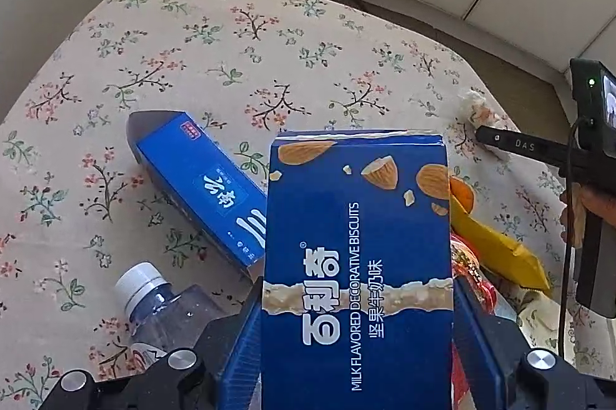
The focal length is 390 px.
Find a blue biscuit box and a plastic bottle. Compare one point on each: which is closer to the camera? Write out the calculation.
Blue biscuit box: at (358, 283), depth ≈ 10.2 cm
Plastic bottle: at (165, 314), depth ≈ 16.4 cm
Depths: 10.2 < 16.4
Closer: blue biscuit box
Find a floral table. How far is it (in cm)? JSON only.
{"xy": [71, 133], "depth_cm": 23.2}
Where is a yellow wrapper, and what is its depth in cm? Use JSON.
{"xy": [502, 252], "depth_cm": 26.7}
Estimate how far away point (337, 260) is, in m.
0.104
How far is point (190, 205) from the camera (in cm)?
19.4
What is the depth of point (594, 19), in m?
0.914
